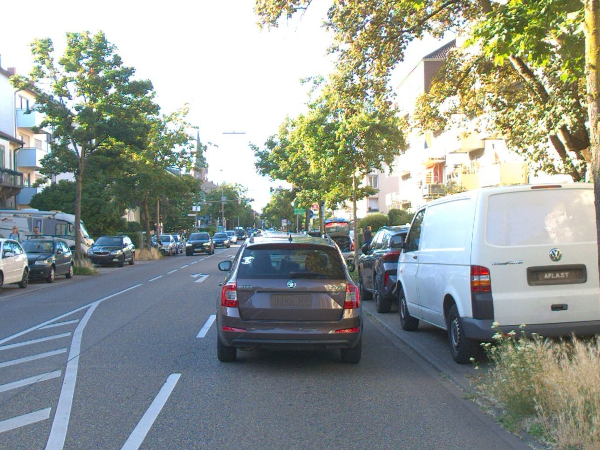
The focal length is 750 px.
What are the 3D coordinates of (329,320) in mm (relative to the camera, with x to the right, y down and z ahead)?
(311, 972, 8071)

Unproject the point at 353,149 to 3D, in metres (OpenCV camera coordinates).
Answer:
(1.75, -2.37, 24.89)

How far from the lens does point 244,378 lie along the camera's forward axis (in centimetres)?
788

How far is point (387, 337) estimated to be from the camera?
11307 mm

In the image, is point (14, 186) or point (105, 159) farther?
point (14, 186)

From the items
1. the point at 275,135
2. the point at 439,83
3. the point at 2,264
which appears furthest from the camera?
the point at 275,135

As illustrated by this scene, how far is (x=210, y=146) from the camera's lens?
46.0m

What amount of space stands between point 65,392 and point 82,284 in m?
17.5

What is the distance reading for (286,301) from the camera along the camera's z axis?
806 centimetres

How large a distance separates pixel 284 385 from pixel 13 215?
42.0 metres

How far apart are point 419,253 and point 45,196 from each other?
44832 millimetres

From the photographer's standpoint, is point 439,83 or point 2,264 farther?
point 2,264

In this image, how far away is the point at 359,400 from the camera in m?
7.01

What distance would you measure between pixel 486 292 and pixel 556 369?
2.25 metres

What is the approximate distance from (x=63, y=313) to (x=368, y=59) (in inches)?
330

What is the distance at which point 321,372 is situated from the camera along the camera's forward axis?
8417 mm

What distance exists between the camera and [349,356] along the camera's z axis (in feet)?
29.1

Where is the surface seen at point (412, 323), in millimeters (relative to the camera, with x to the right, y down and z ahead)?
(1752, 1456, 11683)

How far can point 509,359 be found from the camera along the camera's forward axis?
6.36 metres

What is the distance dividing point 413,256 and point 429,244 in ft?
2.81

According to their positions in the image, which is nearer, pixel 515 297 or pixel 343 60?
pixel 515 297

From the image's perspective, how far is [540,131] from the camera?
49.8 ft

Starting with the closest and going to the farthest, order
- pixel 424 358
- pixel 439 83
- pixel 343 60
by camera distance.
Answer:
pixel 424 358, pixel 343 60, pixel 439 83
